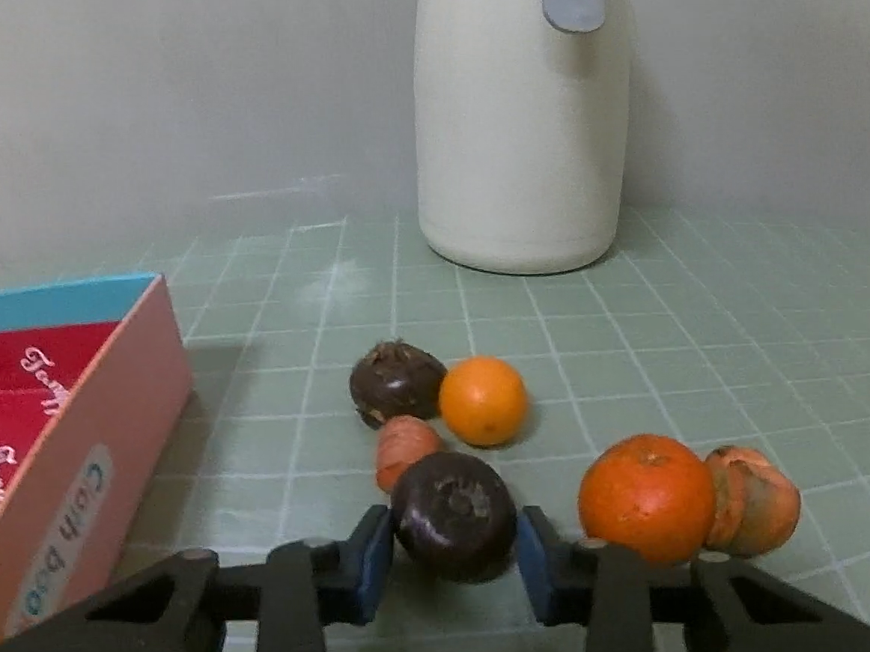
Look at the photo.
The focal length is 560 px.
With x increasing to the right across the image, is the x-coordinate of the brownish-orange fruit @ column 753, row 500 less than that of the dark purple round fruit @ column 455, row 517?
No.

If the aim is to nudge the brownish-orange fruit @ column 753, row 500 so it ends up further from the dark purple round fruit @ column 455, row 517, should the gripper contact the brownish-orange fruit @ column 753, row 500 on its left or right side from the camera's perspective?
Left.

